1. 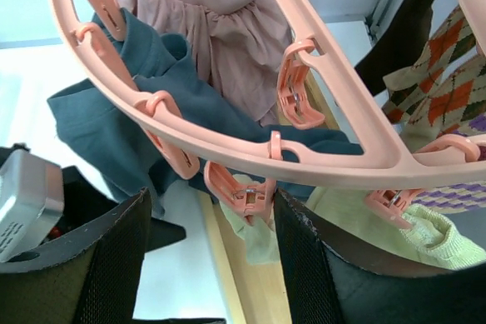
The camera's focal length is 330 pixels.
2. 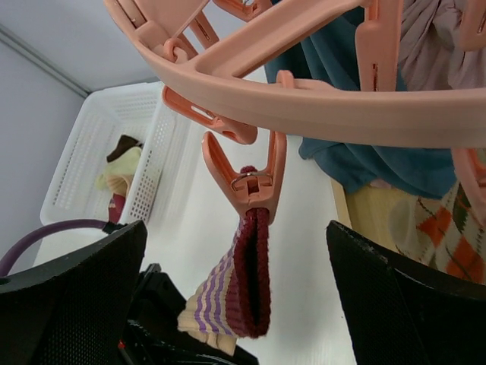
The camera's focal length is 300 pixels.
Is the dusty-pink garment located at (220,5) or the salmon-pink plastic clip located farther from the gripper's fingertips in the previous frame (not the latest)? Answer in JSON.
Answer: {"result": "dusty-pink garment"}
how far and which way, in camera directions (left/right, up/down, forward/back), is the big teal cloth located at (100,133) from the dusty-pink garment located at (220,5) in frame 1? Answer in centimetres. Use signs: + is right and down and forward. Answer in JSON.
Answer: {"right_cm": -9, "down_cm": 13, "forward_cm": -8}
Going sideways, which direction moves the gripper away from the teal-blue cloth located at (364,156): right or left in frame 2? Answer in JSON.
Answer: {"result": "left"}
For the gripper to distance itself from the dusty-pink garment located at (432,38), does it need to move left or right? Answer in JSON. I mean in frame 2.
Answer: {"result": "left"}
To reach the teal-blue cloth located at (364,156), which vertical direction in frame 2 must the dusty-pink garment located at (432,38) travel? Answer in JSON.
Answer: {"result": "down"}
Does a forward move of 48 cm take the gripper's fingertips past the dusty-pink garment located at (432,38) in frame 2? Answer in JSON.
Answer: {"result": true}
